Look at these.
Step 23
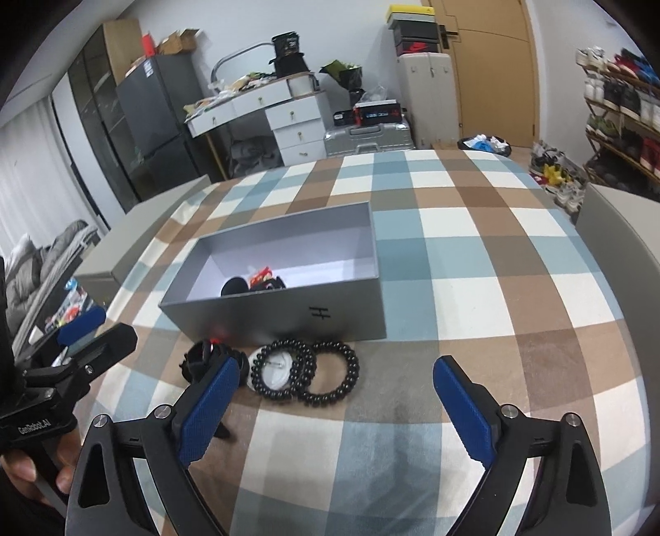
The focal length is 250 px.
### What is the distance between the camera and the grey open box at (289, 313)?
16.8 centimeters

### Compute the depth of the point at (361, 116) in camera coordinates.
110.2 centimeters

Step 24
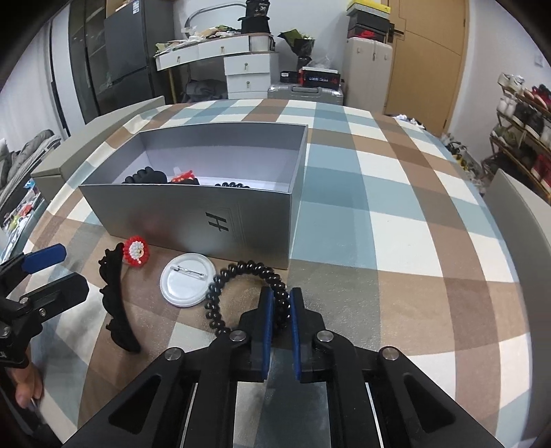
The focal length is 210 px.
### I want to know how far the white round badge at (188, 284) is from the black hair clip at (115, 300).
5.9 centimeters

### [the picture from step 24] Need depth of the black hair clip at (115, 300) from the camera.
11.2 centimeters

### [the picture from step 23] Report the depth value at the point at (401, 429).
13.9 centimeters

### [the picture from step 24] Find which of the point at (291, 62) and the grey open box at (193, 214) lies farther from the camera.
the point at (291, 62)

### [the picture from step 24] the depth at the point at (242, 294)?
13.2 centimeters

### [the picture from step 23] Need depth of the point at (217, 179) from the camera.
177.5 centimeters

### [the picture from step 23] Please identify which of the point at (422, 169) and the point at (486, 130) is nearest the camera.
the point at (422, 169)

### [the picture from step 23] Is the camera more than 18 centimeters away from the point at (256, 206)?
yes

